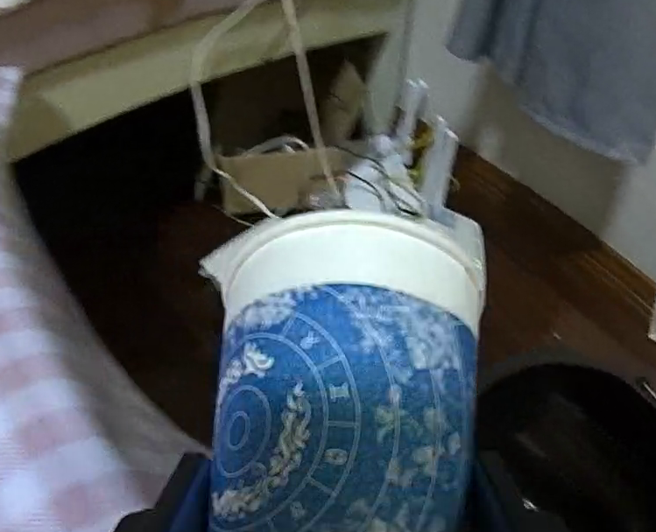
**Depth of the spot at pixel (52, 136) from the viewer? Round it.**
23 inches.

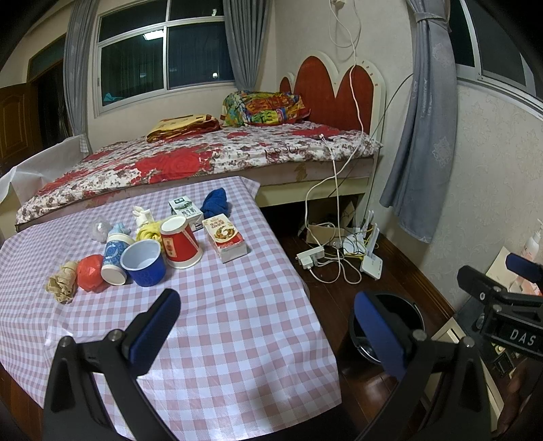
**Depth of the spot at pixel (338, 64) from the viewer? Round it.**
38 inches.

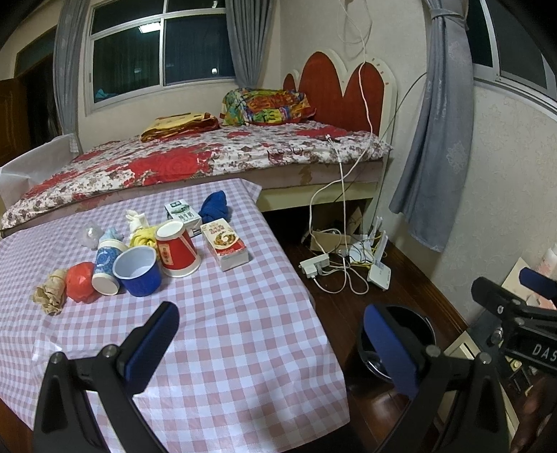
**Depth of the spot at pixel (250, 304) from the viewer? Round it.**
11 inches.

